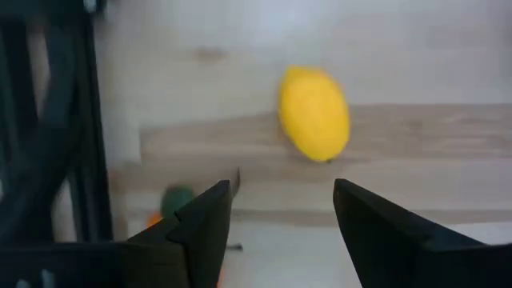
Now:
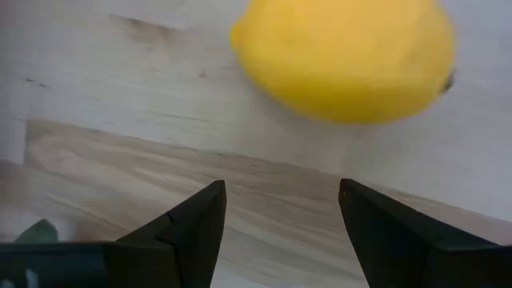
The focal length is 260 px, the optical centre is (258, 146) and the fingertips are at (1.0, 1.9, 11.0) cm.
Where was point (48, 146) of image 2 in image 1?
[156, 140]
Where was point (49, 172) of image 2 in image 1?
[158, 158]
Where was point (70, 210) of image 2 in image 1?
[176, 179]
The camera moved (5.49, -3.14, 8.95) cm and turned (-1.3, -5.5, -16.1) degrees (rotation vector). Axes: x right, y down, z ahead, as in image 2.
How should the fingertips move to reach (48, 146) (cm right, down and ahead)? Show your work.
In image 1: (156, 140)
Lens distortion: small
Without the rotation = (156, 140) rotated by (1.3, 5.5, 16.1) degrees = (190, 111)
Parallax in x = 190 - 48 = 142 px
Pixels from centre = 190 - 258 = -68 px
Depth = (focal length · move right - pixels from centre · move ahead) / parallax = (260 · 5.49 - (-68) · 8.95) / 142 = (1427.4 - (-608.6)) / 142 = 2036 / 142 = 14.3 cm
Right of the camera ≈ -11.7 cm
Down from the camera ≈ 0.0 cm
Offset = (right, down, depth) - fingertips = (-11.7, 0.0, 14.3) - (1.0, 1.9, 11.0) = (-12.7, -1.9, 3.3) cm
If I closed now, would that point be between the fingertips? no
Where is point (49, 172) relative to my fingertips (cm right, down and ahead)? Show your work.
In image 1: (158, 158)
Lens distortion: small
Without the rotation = (158, 158) rotated by (1.3, 5.5, 16.1) degrees = (187, 128)
Parallax in x = 187 - 49 = 138 px
Pixels from centre = 187 - 258 = -71 px
Depth = (focal length · move right - pixels from centre · move ahead) / parallax = (260 · 5.49 - (-71) · 8.95) / 138 = (1427.4 - (-635.45)) / 138 = 2062.85 / 138 = 14.9 cm
Right of the camera ≈ -12.2 cm
Down from the camera ≈ 1.5 cm
Offset = (right, down, depth) - fingertips = (-12.2, 1.5, 14.9) - (1.0, 1.9, 11.0) = (-13.2, -0.4, 3.9) cm
If I closed now, would that point be between the fingertips? no
